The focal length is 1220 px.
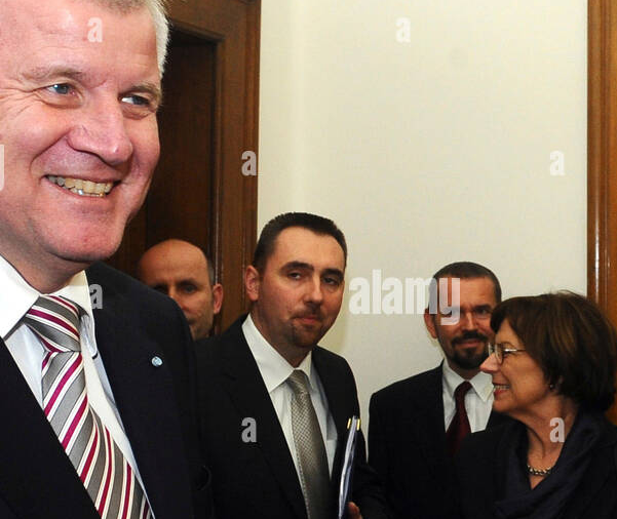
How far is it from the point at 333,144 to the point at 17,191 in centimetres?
262

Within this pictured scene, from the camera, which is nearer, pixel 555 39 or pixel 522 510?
pixel 522 510

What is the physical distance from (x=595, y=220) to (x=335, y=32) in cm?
105

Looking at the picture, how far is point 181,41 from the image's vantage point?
3649 mm

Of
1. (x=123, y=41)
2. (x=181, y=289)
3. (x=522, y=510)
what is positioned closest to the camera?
(x=123, y=41)

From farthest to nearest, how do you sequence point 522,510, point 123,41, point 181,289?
point 181,289 → point 522,510 → point 123,41

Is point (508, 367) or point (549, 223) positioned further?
point (549, 223)

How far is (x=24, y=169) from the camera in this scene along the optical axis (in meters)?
1.35

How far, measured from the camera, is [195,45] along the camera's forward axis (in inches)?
145

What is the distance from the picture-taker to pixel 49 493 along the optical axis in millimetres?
1255

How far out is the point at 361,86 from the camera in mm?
3885

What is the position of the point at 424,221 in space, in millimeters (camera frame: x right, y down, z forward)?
(358, -118, 3755)

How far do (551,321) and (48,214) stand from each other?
1853mm

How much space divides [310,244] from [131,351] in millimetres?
1743

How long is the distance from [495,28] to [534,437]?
53.8 inches

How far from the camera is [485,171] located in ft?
12.1

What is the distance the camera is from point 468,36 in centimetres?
373

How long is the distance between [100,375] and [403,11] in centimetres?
255

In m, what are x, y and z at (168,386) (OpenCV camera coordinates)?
(-0.18, 0.16, 1.55)

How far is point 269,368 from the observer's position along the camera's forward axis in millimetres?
3115

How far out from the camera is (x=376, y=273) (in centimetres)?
380

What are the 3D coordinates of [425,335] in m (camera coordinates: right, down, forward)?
(0.37, 0.24, 3.78)
